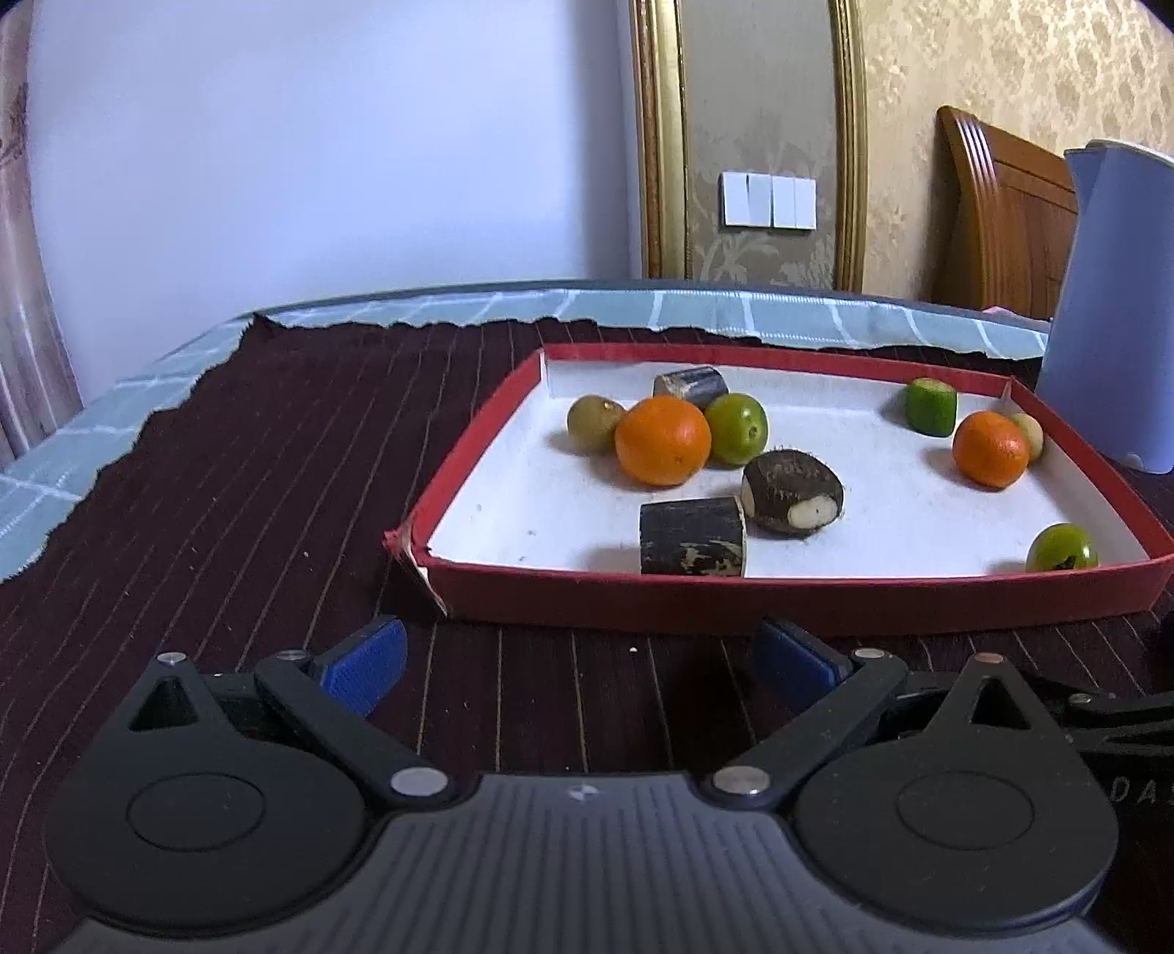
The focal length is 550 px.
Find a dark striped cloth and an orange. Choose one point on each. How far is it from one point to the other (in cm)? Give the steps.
Dark striped cloth: pixel (230, 541), depth ≈ 23.1 cm
Orange: pixel (662, 439), depth ≈ 23.9 cm
Difference in the image plane ≈ 21.5 cm
Depth difference = 23.9 − 23.1 = 0.8 cm
Straight-line distance = √(difference in the image plane² + depth difference²) = √(21.5² + 0.8²) = 21.5 cm
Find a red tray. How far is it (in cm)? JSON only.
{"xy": [923, 551], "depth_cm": 19.8}
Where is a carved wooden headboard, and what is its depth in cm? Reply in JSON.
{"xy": [1009, 249], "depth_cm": 76.5}
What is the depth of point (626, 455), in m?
0.245
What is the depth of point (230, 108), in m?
0.659
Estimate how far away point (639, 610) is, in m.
0.168
